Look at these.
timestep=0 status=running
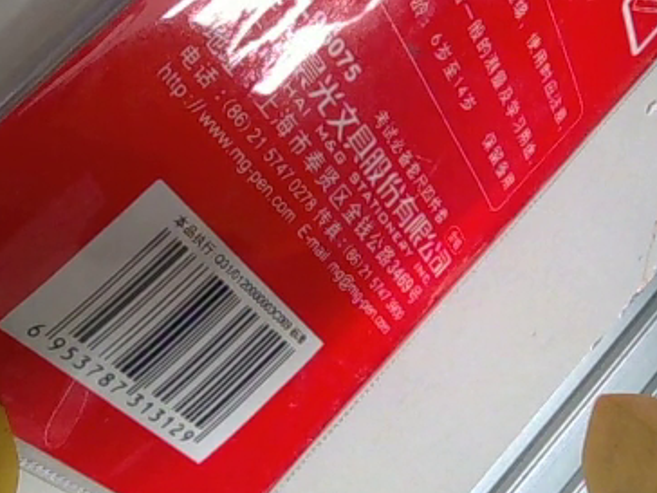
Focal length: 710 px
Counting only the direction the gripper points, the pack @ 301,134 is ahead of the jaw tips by 2 cm.
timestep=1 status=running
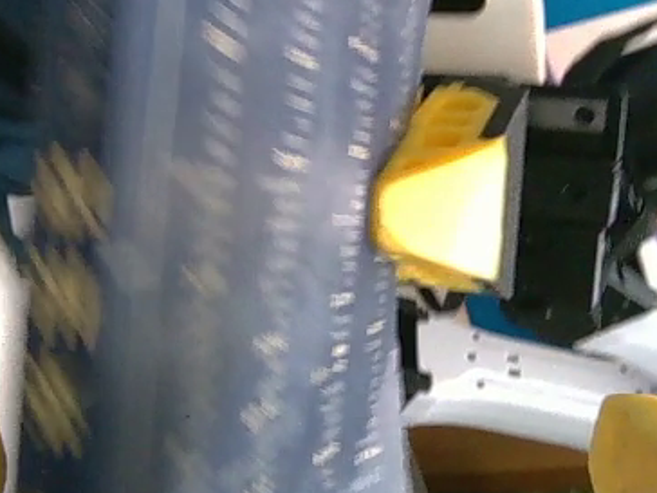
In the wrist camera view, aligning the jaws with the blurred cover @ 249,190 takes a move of 1 cm to the left and 2 cm up.
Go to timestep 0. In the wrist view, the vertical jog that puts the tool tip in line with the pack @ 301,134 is 3 cm up.
